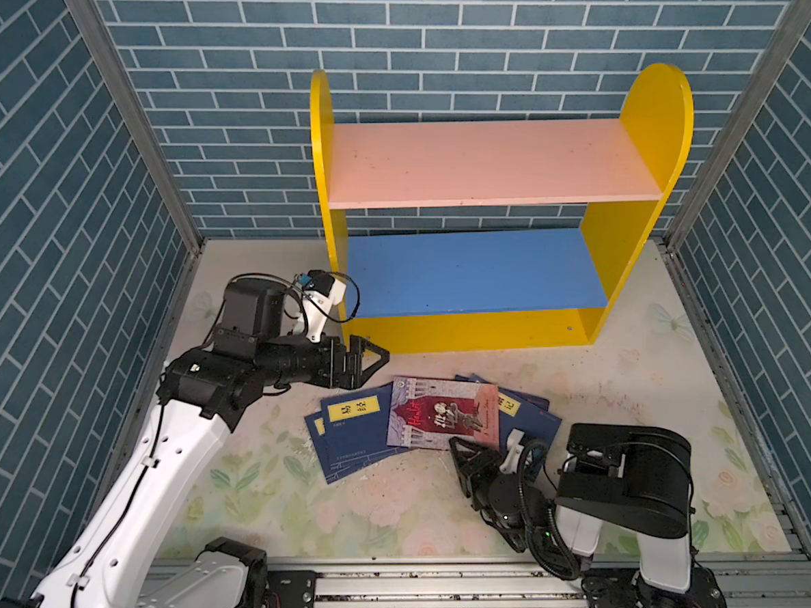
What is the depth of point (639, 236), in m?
0.807
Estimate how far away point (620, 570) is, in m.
0.771
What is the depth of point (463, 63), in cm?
94.2
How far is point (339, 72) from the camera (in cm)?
95.5
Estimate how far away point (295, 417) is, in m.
0.950
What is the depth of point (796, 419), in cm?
88.3
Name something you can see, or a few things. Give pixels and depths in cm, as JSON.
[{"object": "navy book", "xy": [315, 423], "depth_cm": 92.7}]
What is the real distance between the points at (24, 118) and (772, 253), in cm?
127.3
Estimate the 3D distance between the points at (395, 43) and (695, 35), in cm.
54.1
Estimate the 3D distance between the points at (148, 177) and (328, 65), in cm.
48.0
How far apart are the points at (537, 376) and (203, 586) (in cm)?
67.0
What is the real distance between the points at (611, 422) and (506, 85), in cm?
67.9
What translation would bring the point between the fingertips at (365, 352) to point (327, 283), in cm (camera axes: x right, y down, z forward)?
-4.4, -10.0, -6.0
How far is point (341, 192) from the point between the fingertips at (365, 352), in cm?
23.4
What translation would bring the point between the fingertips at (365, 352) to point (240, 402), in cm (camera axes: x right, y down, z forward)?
-10.5, 2.3, -21.6
